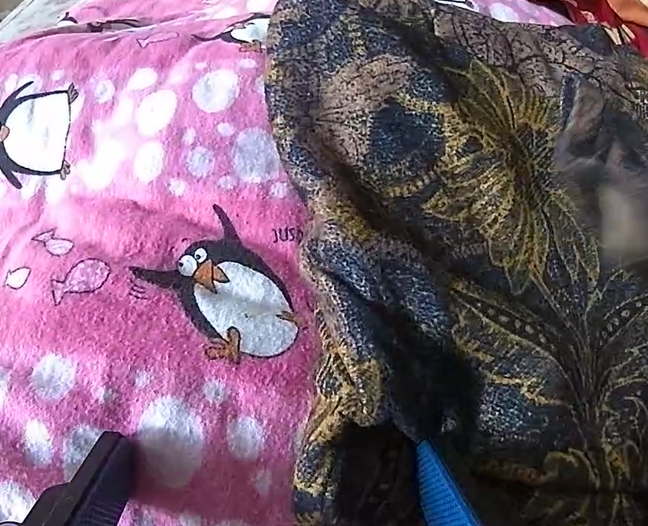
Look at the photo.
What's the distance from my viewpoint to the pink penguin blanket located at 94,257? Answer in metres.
0.14 meters from the camera.
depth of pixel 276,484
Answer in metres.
0.11 meters from the camera.
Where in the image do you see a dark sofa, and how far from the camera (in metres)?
I can't find the dark sofa in this picture.
